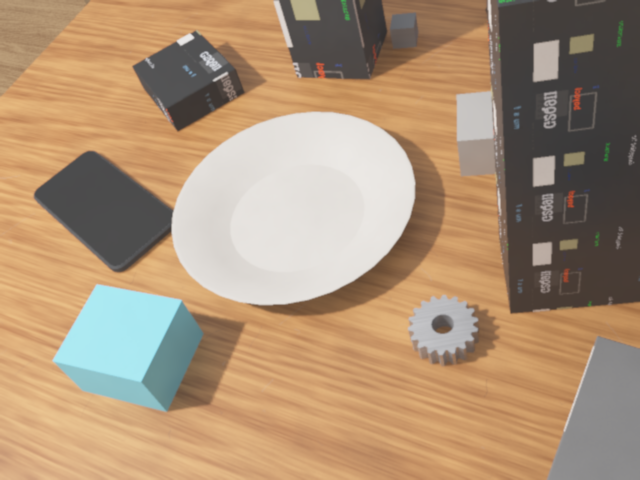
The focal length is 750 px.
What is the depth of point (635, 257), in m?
0.446
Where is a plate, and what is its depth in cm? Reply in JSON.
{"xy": [293, 208], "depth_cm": 59.3}
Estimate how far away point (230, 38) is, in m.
0.758
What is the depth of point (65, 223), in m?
0.633
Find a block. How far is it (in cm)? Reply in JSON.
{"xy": [130, 346], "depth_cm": 49.5}
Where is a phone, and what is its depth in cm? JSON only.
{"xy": [105, 210], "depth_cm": 63.2}
